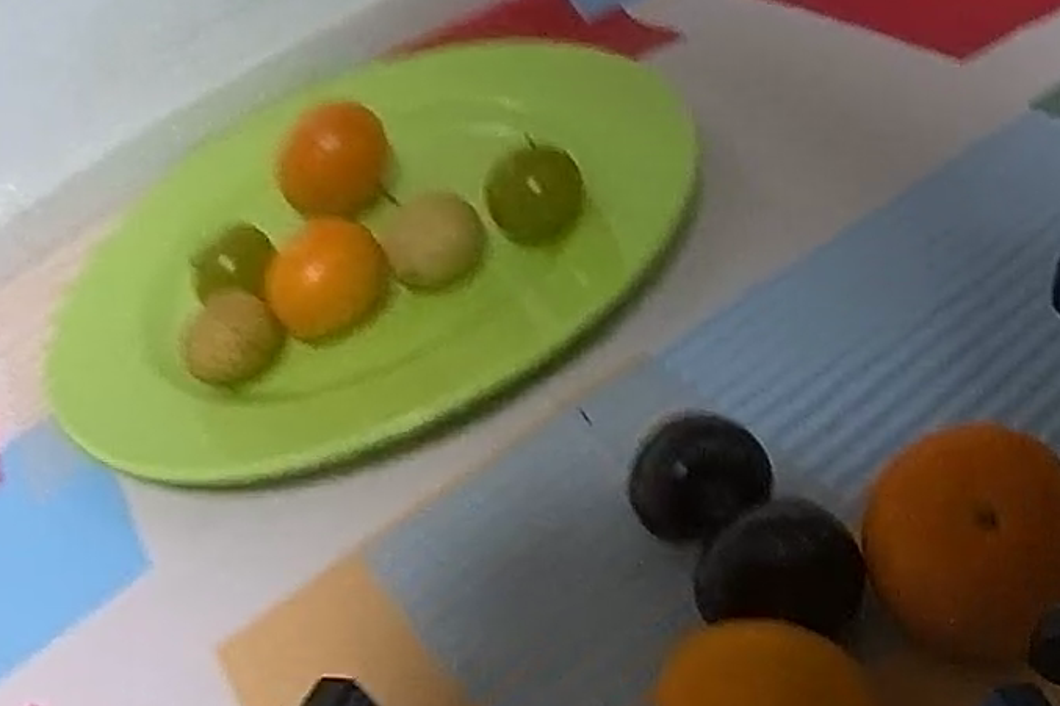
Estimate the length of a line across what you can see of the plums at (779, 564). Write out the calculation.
Physical size ≈ 2.9 cm
Opposite edges: (700, 554), (866, 577)
Size in pixels = √((866 - 700)² + (577 - 554)²) = 168 px
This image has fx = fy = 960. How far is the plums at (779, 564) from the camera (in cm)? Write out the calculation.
Depth = focal length · physical size / size in pixels = 960 · 2.9 / 168 = 16.6 cm
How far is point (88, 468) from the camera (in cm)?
24.8
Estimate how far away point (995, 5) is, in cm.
35.6
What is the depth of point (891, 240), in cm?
25.6
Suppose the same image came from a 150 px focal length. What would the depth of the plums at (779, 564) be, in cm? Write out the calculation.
Depth = focal length · physical size / size in pixels = 150 · 2.9 / 168 = 2.6 cm
